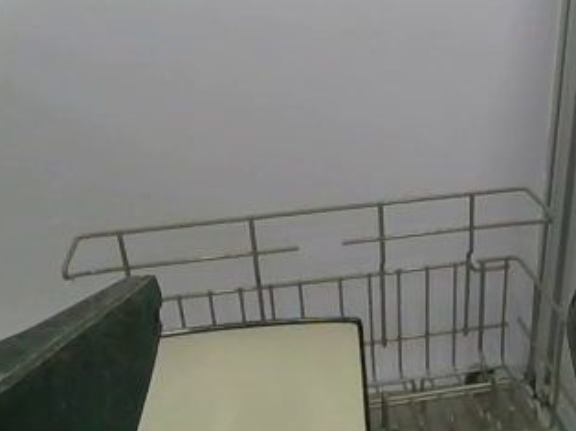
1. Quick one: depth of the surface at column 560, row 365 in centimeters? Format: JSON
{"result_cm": 74.1}
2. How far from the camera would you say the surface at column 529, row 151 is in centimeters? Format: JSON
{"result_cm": 72.4}
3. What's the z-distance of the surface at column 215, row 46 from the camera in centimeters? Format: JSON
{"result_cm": 66.6}
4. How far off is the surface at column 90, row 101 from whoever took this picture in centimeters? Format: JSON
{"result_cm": 68.3}
